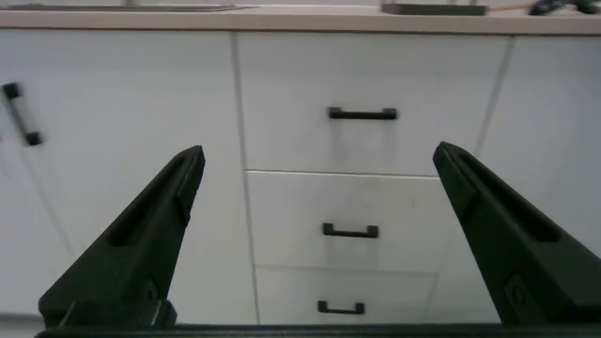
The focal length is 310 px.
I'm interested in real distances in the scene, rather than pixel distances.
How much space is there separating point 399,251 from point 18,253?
2.503 ft

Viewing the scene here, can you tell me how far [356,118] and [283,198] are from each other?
7.31 inches

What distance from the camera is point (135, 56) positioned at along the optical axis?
43.1cm

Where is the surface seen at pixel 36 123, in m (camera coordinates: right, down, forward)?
(-0.424, -0.082, 0.489)

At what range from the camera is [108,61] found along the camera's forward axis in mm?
436

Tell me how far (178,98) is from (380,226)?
39.4 cm

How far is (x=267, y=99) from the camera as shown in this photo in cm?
45.1

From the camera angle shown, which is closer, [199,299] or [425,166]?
[425,166]

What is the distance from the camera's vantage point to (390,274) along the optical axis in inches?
23.85

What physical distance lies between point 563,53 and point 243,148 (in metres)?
0.463

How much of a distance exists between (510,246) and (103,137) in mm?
560

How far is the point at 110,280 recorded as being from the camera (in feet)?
0.230

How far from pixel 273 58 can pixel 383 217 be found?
31.9 cm

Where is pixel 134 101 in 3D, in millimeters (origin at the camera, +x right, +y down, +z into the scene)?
(-251, -110, 463)

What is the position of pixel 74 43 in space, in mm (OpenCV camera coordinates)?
(-316, -183, 426)

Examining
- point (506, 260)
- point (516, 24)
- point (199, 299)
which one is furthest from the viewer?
point (199, 299)

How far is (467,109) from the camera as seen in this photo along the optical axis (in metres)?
0.448

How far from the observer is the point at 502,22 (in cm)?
38.8

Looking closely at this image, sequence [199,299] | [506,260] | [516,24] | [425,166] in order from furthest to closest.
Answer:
[199,299]
[425,166]
[516,24]
[506,260]

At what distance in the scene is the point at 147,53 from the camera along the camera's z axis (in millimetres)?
427

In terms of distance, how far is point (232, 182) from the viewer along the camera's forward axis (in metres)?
0.520

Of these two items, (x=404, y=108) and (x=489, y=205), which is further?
(x=404, y=108)

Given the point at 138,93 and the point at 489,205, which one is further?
the point at 138,93
